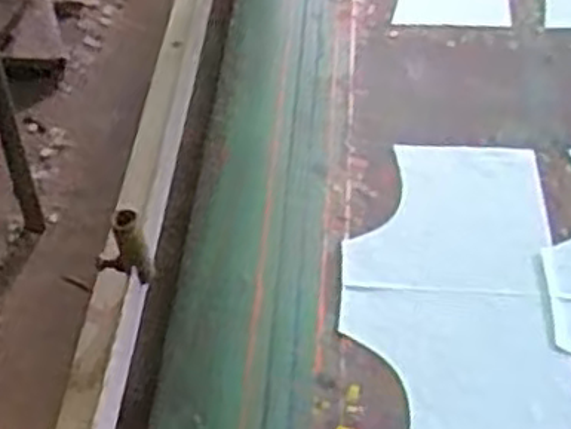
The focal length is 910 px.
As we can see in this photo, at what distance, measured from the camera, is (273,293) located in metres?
0.66

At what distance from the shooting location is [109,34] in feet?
8.02

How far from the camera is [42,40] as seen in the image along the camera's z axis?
2313 mm

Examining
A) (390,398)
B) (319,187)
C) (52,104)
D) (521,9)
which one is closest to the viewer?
(390,398)

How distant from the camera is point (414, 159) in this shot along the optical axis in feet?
2.48

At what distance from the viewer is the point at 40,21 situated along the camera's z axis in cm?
236.3

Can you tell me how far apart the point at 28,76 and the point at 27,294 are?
24.83 inches

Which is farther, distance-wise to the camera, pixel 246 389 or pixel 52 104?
pixel 52 104

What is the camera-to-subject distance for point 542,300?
66.1 centimetres

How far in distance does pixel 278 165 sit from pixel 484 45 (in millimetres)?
255

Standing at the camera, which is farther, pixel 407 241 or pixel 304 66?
pixel 304 66

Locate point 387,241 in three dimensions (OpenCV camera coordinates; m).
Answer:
(0.077, 0.020, 0.686)

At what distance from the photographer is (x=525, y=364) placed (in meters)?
0.61

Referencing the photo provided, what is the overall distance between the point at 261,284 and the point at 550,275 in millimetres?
211

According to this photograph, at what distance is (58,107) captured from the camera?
215.3 cm

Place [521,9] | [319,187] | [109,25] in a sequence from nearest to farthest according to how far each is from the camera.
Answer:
[319,187] → [521,9] → [109,25]

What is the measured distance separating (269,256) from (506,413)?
208 mm

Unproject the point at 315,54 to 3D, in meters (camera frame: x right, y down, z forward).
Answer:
(0.027, -0.149, 0.845)

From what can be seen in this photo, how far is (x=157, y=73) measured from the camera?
92.6 cm

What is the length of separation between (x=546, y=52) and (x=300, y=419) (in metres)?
0.47

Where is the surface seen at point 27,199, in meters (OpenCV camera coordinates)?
(-0.556, -0.032, 1.927)

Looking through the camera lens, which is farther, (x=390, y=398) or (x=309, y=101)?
(x=309, y=101)

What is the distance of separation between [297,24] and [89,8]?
5.962 ft
